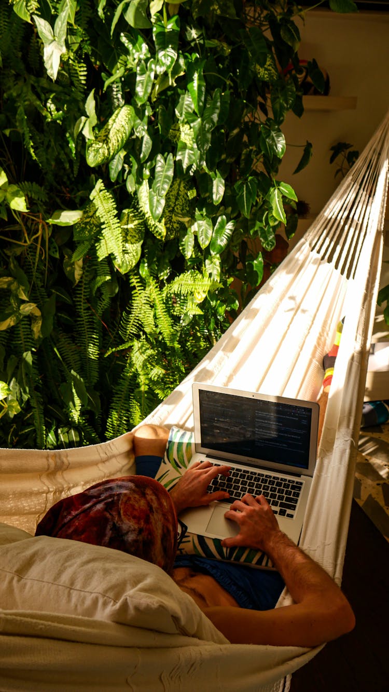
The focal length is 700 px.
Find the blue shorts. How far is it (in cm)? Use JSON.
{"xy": [224, 572], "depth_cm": 152.9}
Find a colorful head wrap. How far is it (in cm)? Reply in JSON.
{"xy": [120, 518], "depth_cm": 133.1}
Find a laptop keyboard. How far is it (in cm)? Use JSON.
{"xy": [260, 486], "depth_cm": 175.8}
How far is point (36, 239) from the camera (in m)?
2.213
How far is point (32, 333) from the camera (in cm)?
220.9
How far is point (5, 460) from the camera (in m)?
1.586
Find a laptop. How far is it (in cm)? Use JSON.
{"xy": [253, 455], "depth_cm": 181.6}
